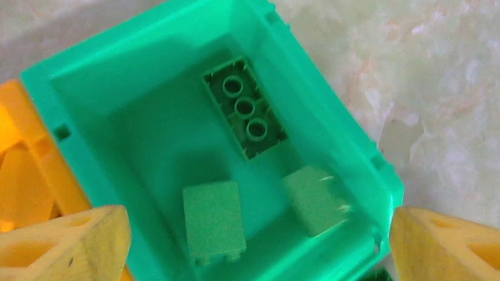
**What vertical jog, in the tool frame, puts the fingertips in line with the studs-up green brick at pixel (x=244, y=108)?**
Move 4.0 centimetres down.

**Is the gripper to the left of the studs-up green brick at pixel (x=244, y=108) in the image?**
No

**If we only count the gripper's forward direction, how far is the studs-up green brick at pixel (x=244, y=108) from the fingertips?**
Something like 11.9 centimetres.

